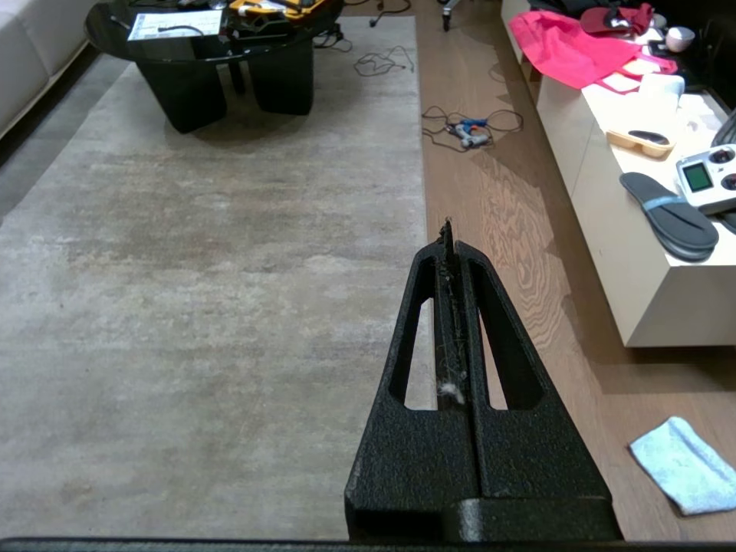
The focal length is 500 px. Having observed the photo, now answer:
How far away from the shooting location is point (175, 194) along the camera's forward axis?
5.936ft

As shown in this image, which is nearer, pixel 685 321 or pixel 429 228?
pixel 685 321

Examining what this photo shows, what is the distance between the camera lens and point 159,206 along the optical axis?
69.62 inches

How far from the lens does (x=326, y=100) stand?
86.42 inches

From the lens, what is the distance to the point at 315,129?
2.052 meters

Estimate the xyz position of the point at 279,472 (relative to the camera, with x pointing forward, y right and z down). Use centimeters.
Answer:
(113.0, -19.7, 44.3)

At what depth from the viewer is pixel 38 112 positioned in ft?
7.306

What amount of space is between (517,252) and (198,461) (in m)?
1.065

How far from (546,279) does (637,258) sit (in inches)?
15.15

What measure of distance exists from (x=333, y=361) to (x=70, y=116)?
170.2cm

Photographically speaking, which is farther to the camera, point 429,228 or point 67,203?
point 67,203

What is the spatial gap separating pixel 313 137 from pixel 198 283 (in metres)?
0.805

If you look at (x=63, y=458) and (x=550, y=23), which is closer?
(x=63, y=458)

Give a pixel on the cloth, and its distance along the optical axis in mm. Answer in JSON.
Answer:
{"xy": [688, 466], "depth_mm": 1049}

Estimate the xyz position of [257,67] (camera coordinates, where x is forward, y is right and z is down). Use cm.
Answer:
(201.0, -43.2, -82.2)

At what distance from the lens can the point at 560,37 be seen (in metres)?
1.573

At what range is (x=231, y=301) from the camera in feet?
4.818

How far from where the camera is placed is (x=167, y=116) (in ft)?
6.551
